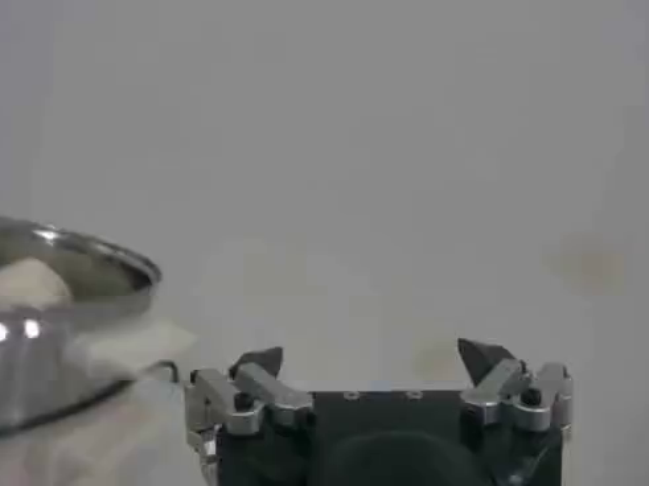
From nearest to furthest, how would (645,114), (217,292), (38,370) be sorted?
(38,370) < (645,114) < (217,292)

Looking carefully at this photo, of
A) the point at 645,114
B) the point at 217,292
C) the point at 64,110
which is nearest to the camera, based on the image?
the point at 645,114

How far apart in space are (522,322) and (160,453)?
45.3 cm

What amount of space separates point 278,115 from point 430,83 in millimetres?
206

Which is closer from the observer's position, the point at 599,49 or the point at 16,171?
the point at 599,49

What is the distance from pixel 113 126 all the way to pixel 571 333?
707 millimetres

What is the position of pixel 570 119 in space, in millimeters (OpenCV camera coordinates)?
(298, -150, 503)

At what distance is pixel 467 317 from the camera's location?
0.543 metres

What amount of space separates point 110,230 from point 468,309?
536 millimetres

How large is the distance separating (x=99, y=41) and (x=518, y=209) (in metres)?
0.651

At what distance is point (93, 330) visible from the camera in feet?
0.894

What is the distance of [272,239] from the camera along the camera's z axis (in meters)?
0.605

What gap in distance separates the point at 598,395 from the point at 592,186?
260 mm

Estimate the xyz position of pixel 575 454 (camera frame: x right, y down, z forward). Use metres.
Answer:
(0.319, 0.270, 0.519)

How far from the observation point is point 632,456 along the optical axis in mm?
505

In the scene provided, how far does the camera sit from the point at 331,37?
572 mm

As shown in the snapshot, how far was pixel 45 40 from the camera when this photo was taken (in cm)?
68.9

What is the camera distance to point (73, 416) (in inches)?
10.54

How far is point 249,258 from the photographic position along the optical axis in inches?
24.26

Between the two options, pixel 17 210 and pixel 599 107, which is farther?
pixel 17 210

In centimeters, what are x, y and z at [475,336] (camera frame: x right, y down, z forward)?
(19.4, 12.0, 54.1)

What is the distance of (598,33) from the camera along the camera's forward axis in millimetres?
490

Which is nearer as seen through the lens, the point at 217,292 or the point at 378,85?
the point at 378,85
